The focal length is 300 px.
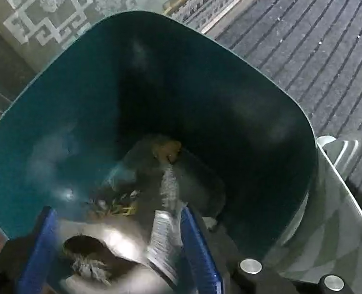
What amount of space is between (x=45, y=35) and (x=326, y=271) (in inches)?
12.02

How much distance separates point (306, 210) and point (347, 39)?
0.530 m

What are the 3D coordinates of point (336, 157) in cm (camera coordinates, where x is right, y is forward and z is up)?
(20.6, 34.7, -1.5)

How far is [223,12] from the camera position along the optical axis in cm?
51.0

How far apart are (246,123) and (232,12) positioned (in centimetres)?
35.2

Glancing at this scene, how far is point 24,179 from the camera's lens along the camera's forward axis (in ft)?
0.857

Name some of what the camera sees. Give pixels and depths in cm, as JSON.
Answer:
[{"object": "teal bin", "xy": [71, 122], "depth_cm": 29.9}]

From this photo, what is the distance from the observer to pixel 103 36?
244 millimetres

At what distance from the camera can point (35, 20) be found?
0.232 meters

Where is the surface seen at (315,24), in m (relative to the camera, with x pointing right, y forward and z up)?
(0.307, 0.557, 0.256)

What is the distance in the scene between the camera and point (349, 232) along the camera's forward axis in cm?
12.9

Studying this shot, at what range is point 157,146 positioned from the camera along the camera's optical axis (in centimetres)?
47.2

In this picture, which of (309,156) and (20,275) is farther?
(309,156)

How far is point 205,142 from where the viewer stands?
38.9 cm

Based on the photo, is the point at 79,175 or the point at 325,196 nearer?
the point at 325,196

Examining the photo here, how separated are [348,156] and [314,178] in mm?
180

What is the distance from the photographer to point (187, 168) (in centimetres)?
46.1

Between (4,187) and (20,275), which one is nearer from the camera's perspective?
(20,275)
